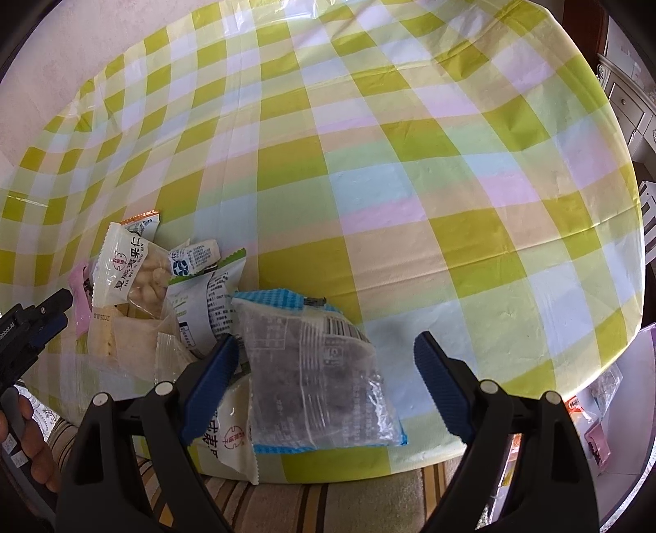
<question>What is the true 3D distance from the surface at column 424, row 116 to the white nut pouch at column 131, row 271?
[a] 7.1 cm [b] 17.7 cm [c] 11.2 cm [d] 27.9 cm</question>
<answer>d</answer>
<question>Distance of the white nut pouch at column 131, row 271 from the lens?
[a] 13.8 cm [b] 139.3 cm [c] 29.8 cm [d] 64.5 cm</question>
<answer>a</answer>
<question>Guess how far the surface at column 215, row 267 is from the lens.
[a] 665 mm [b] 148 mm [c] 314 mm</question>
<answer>b</answer>
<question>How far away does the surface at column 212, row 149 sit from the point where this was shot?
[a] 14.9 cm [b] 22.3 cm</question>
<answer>b</answer>
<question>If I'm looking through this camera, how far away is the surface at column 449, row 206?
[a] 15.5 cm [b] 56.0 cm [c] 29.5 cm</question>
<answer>a</answer>
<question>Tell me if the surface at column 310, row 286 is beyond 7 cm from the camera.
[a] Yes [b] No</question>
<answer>a</answer>
